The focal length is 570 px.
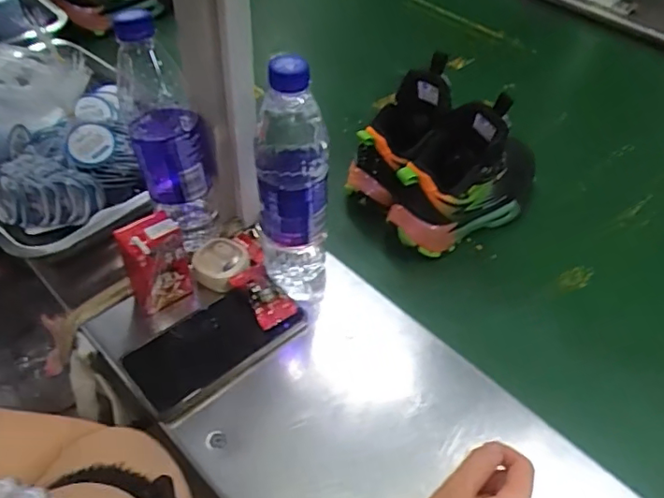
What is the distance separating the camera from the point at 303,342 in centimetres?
55.4

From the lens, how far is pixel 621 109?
0.857 metres

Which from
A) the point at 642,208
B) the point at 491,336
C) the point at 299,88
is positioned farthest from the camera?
the point at 642,208

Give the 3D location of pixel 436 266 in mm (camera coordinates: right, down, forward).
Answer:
(115, 19, 630)

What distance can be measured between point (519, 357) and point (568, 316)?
0.072m

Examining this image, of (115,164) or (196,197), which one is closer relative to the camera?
(196,197)

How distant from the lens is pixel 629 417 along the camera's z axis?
563 millimetres

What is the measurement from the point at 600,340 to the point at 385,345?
23.6cm

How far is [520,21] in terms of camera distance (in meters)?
1.029

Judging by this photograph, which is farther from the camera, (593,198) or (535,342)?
(593,198)

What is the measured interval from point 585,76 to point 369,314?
27.57 inches

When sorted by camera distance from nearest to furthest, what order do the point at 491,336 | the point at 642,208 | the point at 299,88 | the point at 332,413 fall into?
1. the point at 299,88
2. the point at 332,413
3. the point at 491,336
4. the point at 642,208

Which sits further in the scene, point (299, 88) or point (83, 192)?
point (83, 192)

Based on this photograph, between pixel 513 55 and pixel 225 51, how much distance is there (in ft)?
1.779

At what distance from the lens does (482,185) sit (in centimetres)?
60.8

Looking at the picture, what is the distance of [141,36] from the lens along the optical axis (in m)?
0.462

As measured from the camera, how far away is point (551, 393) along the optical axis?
1.892 feet

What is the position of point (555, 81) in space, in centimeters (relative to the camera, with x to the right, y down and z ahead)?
(38.7, -28.8, 98.3)

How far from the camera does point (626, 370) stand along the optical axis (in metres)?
0.582

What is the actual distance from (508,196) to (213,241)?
1.100 ft

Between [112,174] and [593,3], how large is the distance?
2.926 ft

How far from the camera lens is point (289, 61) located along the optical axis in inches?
16.32

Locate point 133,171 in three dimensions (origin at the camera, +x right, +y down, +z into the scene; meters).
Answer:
(-0.212, -0.082, 0.607)
